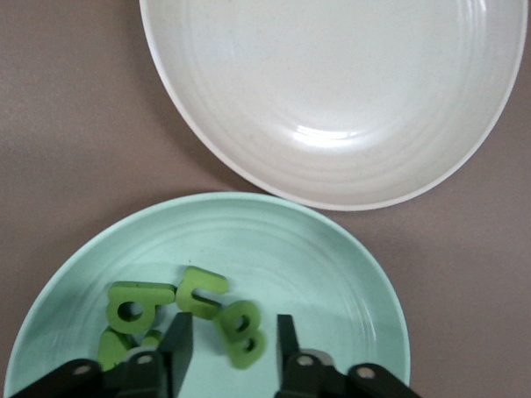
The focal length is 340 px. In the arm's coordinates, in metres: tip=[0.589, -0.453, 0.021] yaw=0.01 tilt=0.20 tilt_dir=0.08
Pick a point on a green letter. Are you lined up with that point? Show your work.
Green letter: at (240, 331)
Spot straight below the gripper: (234, 342)
Offset right in the picture ~ 0.002 m
Offset up in the picture ~ 0.009 m
Picture right, in the arm's axes = (cos(yaw), sin(yaw)) = (cos(0.01), sin(0.01)) = (1.000, 0.010)
Picture up, in the arm's axes = (-sin(yaw), cos(yaw)) = (-0.010, 1.000)
Move = offset right * picture right + offset up * picture up = 0.002 * (1.000, 0.010) + 0.009 * (-0.010, 1.000) = (0.002, 0.009) m
Goal = tip + move = (0.589, -0.453) + (0.002, 0.009) = (0.591, -0.444) m
Distance to move = sqrt(0.002**2 + 0.009**2) = 0.009 m
Lined up (within 0.02 m)? 0.009 < 0.02, so yes
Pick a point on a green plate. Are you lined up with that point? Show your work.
Green plate: at (323, 262)
Spot straight below the gripper: (234, 342)
Offset right in the picture ~ 0.052 m
Offset up in the picture ~ 0.033 m
Picture right, in the arm's axes = (cos(yaw), sin(yaw)) = (cos(0.01), sin(0.01)) = (1.000, 0.010)
Picture up, in the arm's axes = (-sin(yaw), cos(yaw)) = (-0.010, 1.000)
Move = offset right * picture right + offset up * picture up = 0.052 * (1.000, 0.010) + 0.033 * (-0.010, 1.000) = (0.052, 0.034) m
Goal = tip + move = (0.589, -0.453) + (0.052, 0.034) = (0.641, -0.419) m
Distance to move = sqrt(0.052**2 + 0.034**2) = 0.062 m
Lined up (within 0.02 m)? 0.062 >= 0.02, so no
